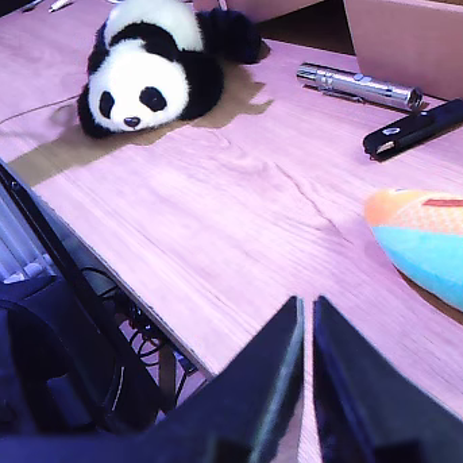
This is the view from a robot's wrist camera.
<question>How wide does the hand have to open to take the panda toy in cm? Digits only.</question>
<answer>11.5</answer>
